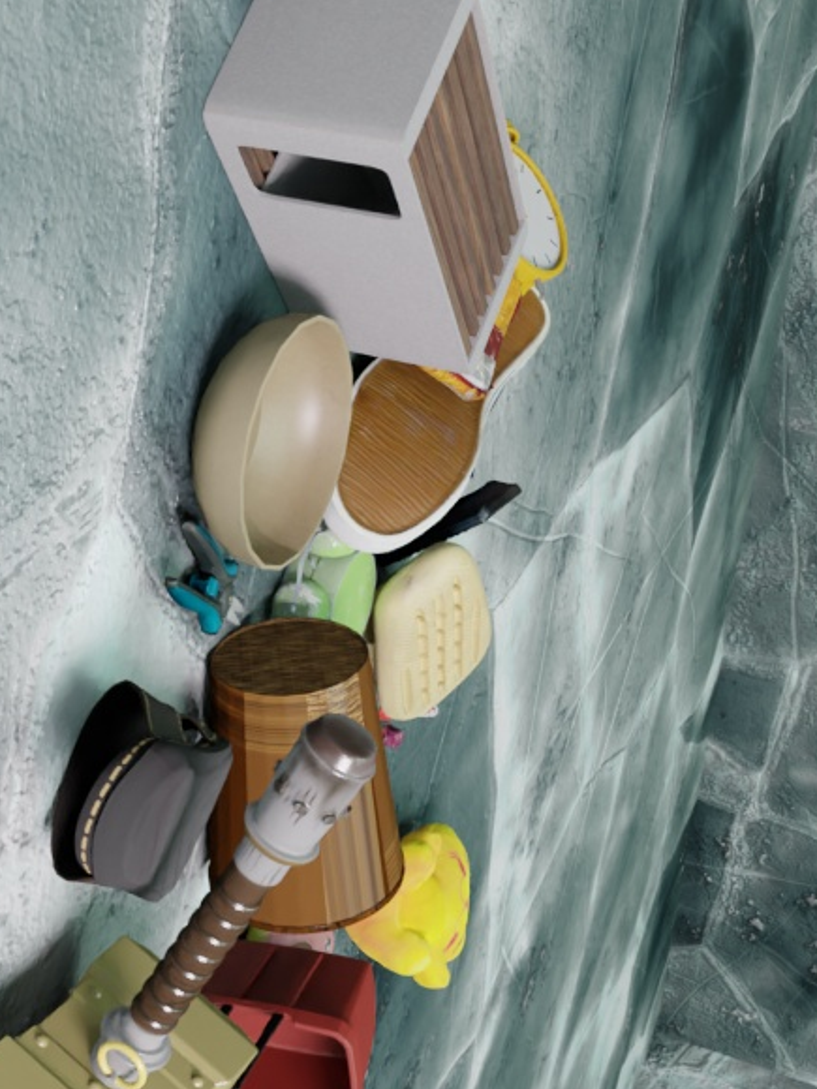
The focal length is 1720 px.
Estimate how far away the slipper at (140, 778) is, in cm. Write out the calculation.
Edges: (143, 688), (69, 881)
True size across the line of sight ~ 11.4 cm
Size in the image = sqrt((143 - 69)**2 + (881 - 688)**2) = 207 px
Distance from the camera = focal length * true size / size in the image = 1720 * 11.4 / 207 = 94.7 cm
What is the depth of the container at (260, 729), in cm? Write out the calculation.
Edges: (300, 619), (306, 934)
True size across the line of sight ~ 20.4 cm
Size in the image = sqrt((306 - 300)**2 + (934 - 619)**2) = 315 px
Distance from the camera = focal length * true size / size in the image = 1720 * 20.4 / 315 = 111.4 cm
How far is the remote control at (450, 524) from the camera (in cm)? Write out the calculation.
Edges: (376, 566), (518, 484)
True size across the line of sight ~ 12.2 cm
Size in the image = sqrt((518 - 376)**2 + (566 - 484)**2) = 164 px
Distance from the camera = focal length * true size / size in the image = 1720 * 12.2 / 164 = 128.0 cm
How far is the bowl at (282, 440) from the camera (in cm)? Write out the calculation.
Edges: (291, 312), (252, 567)
True size across the line of sight ~ 15.2 cm
Size in the image = sqrt((291 - 252)**2 + (567 - 312)**2) = 258 px
Distance from the camera = focal length * true size / size in the image = 1720 * 15.2 / 258 = 101.3 cm
